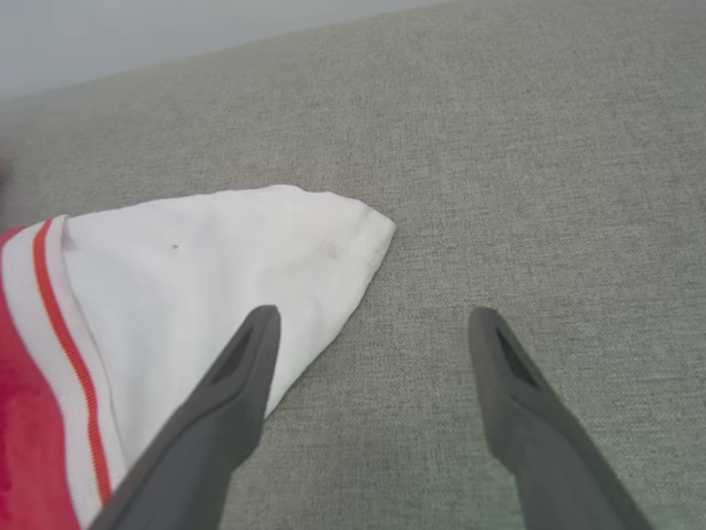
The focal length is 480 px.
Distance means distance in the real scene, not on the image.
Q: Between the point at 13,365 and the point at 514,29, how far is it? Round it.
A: 0.26 metres
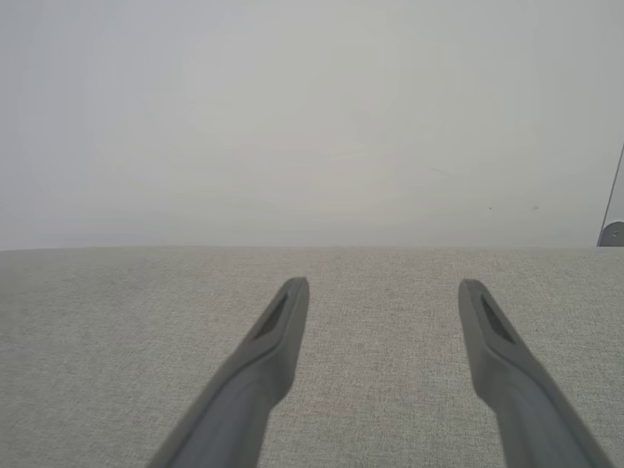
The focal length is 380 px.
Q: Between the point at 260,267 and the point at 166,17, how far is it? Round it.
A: 0.36 metres
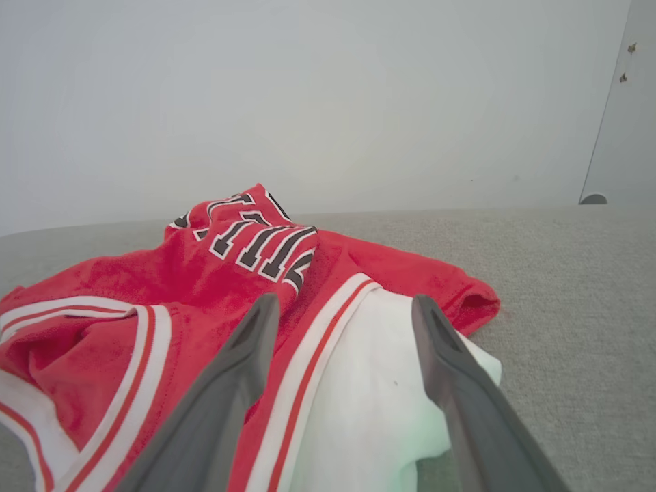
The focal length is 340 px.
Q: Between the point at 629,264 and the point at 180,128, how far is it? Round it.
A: 0.60 metres
